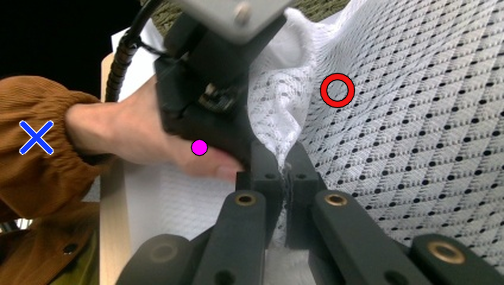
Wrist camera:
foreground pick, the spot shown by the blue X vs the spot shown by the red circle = spot shown by the red circle
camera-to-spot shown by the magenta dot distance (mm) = 143
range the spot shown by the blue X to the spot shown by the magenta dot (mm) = 141
